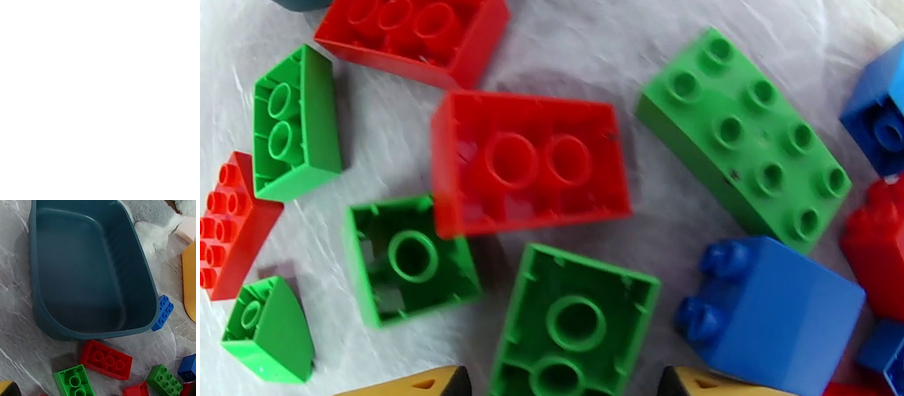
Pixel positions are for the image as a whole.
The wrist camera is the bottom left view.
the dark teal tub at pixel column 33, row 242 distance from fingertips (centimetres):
16.6
